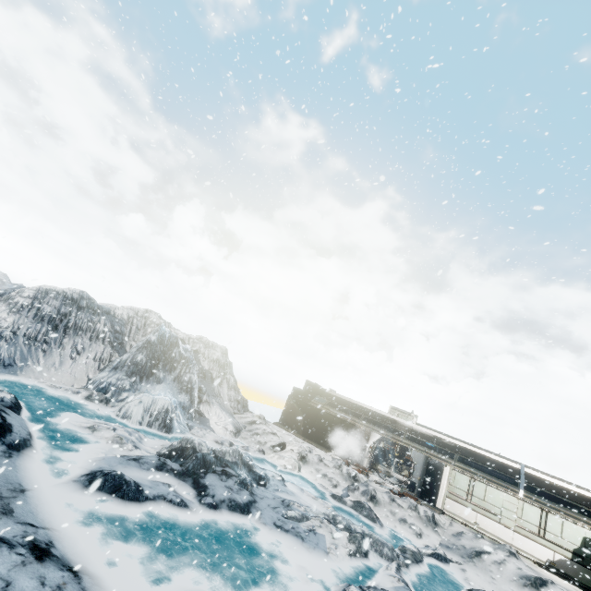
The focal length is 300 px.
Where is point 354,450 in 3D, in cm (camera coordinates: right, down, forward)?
(471, 1242, 2373)

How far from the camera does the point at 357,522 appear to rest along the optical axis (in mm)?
15188

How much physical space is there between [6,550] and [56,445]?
20.9 feet

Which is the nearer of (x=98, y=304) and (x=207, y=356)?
(x=98, y=304)

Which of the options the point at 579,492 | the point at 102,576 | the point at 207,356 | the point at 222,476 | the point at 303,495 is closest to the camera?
the point at 102,576

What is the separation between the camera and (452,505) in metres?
19.0

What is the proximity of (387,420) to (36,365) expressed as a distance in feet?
82.2

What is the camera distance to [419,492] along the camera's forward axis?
2023 cm

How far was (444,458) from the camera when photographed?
68.2 feet

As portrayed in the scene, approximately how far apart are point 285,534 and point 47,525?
725 centimetres

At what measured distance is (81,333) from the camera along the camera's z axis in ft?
64.6

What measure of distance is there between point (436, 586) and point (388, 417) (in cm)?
1425

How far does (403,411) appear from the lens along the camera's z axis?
28250mm

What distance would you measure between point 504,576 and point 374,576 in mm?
8269

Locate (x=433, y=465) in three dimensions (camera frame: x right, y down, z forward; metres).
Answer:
(9.62, 11.87, 20.59)

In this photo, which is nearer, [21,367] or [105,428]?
[105,428]

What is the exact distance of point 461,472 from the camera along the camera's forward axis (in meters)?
19.6

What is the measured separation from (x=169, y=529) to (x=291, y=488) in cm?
835

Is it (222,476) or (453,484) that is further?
(453,484)

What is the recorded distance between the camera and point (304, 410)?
27.2m

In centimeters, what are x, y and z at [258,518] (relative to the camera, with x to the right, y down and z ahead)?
(-136, 809, 1072)

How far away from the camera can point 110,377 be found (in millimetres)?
18125

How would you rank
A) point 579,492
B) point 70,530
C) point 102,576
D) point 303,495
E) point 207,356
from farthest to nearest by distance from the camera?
1. point 207,356
2. point 579,492
3. point 303,495
4. point 70,530
5. point 102,576
